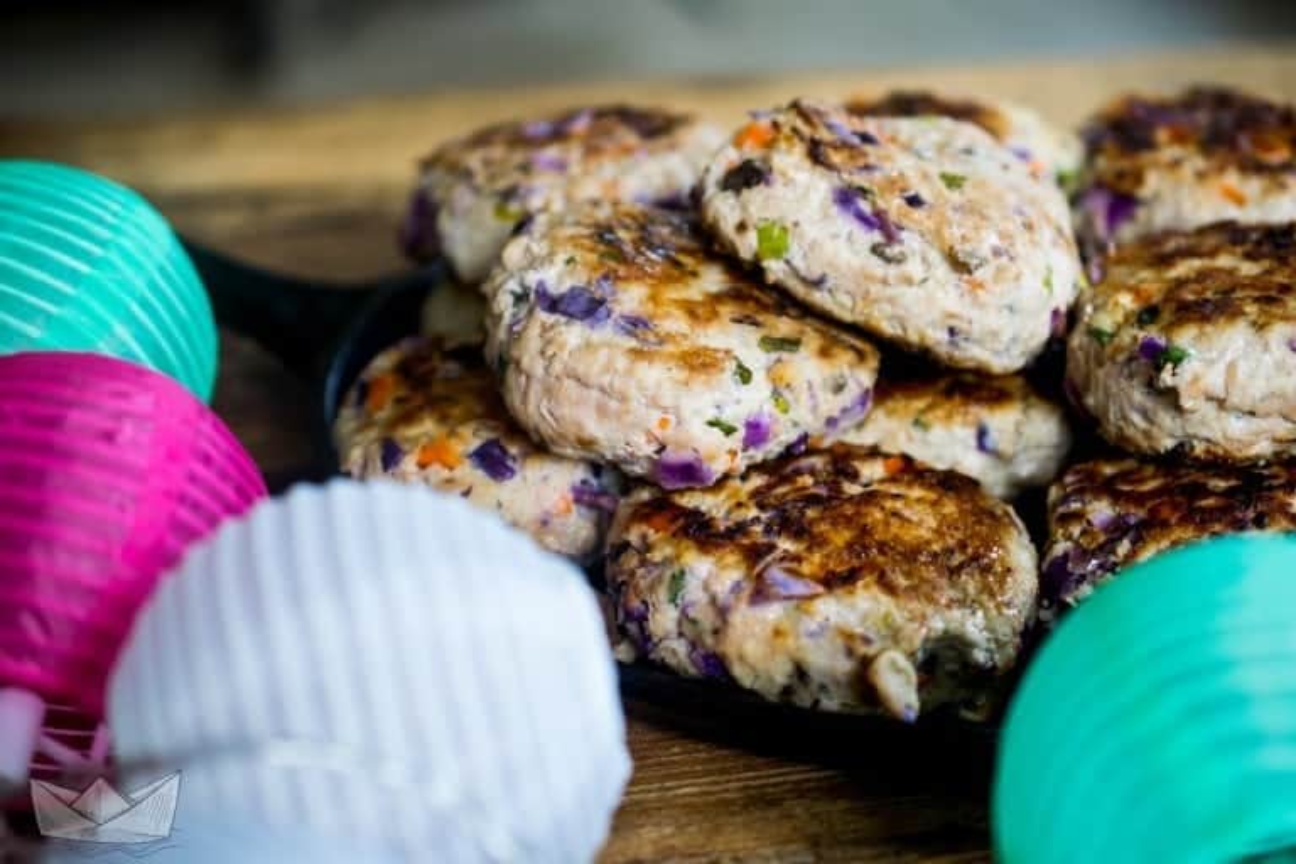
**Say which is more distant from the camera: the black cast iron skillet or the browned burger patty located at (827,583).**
the black cast iron skillet

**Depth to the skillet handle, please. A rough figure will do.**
19 inches

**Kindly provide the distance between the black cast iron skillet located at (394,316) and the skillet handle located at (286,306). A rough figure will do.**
1 inch

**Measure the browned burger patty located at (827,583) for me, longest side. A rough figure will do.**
3 inches

